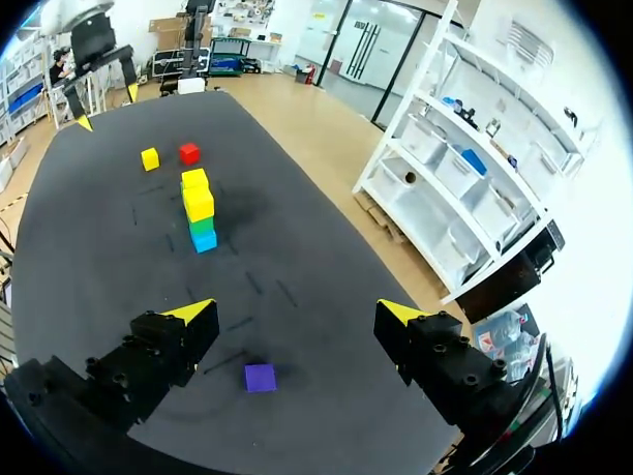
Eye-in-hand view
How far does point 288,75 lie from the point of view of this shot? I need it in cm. 334 cm
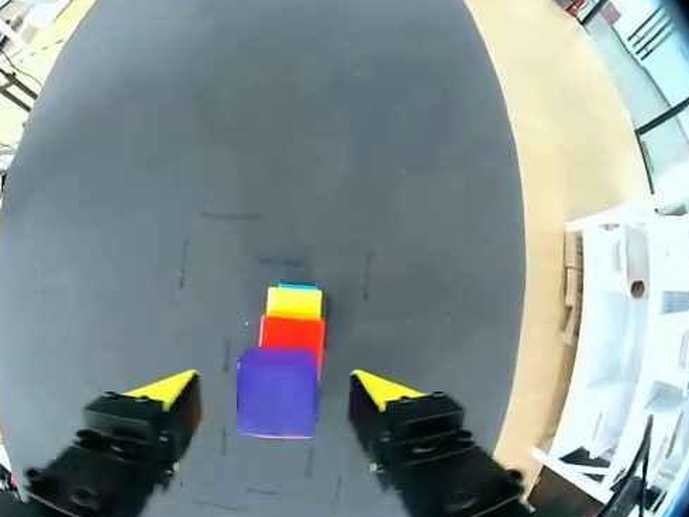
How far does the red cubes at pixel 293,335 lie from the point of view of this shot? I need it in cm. 15 cm
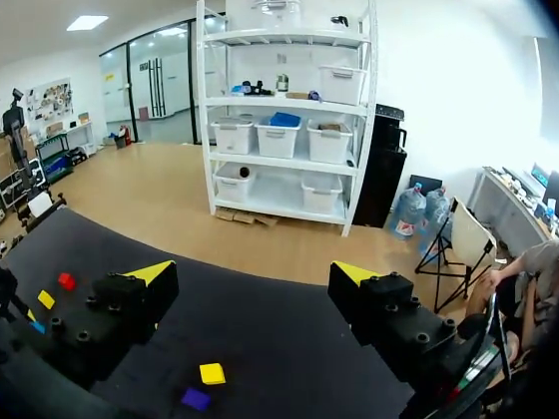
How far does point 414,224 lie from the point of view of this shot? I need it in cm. 150 cm
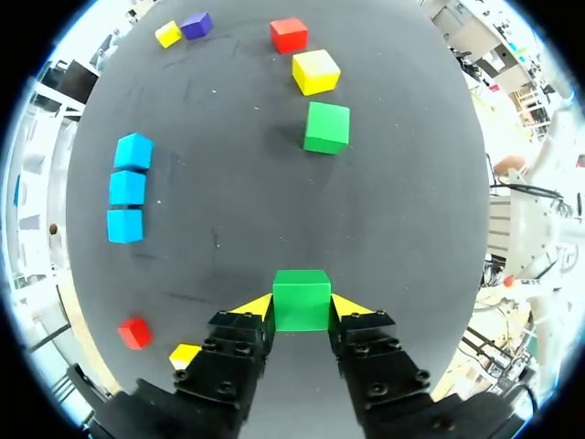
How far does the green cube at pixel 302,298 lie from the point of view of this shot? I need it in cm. 10 cm
